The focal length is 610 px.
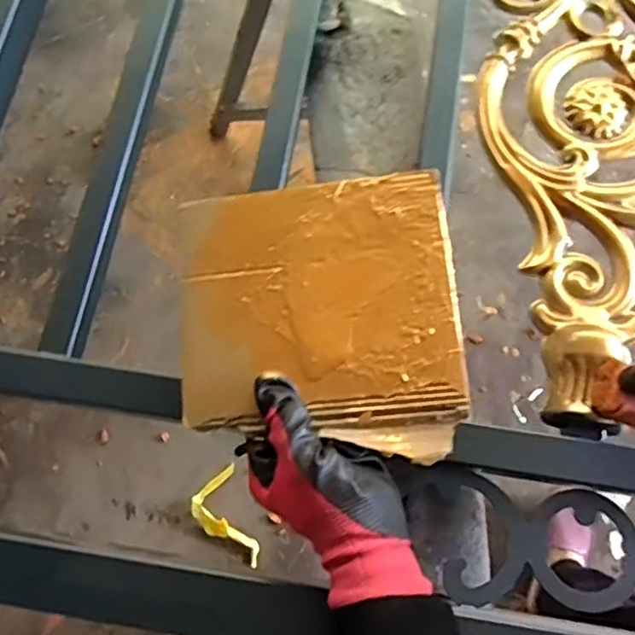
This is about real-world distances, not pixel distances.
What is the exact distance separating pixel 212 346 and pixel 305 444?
0.095m

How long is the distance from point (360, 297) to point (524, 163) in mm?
204

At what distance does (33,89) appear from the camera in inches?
52.41

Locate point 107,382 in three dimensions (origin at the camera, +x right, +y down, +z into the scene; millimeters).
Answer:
(-149, 46, 437)

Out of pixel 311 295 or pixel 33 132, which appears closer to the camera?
pixel 311 295

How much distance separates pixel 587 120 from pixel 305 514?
38.8cm

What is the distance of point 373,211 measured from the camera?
1.335 feet

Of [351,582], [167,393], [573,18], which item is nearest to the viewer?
[351,582]

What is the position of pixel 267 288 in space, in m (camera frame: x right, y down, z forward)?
(-0.033, -0.019, 0.406)

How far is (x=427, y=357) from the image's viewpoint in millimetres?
381

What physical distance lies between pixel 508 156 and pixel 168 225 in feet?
2.986

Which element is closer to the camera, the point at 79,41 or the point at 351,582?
the point at 351,582

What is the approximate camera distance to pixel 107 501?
1101 millimetres

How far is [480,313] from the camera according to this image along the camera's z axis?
1188 mm

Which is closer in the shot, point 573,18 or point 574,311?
point 574,311

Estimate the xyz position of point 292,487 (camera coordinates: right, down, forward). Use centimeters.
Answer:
(-1.5, 9.8, 35.5)

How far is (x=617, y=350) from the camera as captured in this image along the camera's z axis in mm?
441

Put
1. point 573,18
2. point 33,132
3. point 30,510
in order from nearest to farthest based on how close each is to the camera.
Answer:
point 573,18
point 30,510
point 33,132

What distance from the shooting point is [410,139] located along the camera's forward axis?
1.705 ft

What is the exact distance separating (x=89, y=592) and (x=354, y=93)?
17.22 inches

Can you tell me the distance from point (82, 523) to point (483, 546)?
0.862 metres

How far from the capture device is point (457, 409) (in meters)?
0.373

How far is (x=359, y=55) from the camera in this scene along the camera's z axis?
0.548 meters
